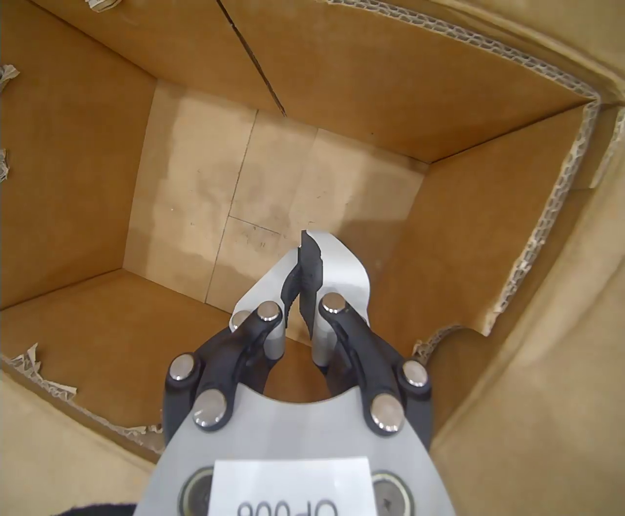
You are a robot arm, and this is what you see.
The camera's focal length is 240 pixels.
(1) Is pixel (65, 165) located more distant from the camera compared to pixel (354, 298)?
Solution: Yes
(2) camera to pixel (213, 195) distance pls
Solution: Looking through the camera, pixel (213, 195) is about 24.9 cm away.
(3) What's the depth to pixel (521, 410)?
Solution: Relative to the camera, pixel (521, 410) sits at a depth of 7.3 cm.
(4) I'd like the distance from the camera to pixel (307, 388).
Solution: As far as I can tell, pixel (307, 388) is 21.2 cm from the camera.
